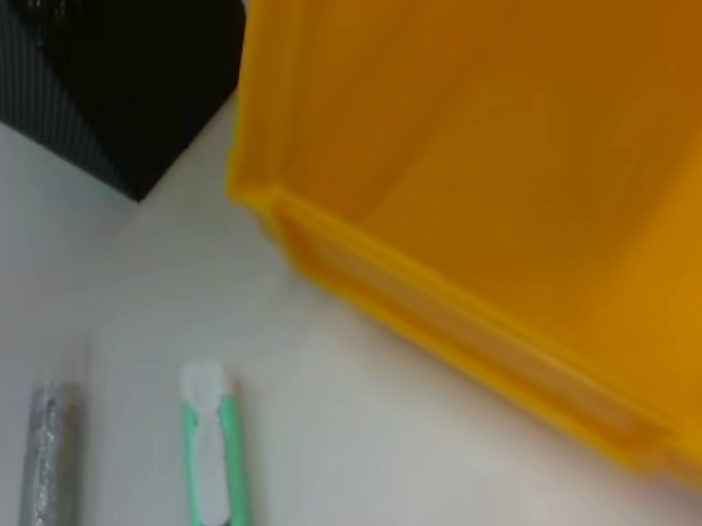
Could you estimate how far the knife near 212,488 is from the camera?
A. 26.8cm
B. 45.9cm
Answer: A.
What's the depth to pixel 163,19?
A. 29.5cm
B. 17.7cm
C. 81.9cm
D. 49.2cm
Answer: A.
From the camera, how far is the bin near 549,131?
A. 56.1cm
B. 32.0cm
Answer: B.
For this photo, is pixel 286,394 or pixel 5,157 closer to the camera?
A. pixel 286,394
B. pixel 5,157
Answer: A.
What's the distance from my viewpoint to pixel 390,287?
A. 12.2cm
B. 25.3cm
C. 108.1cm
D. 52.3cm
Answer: B.
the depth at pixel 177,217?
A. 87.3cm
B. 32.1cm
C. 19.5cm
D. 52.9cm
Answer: B.
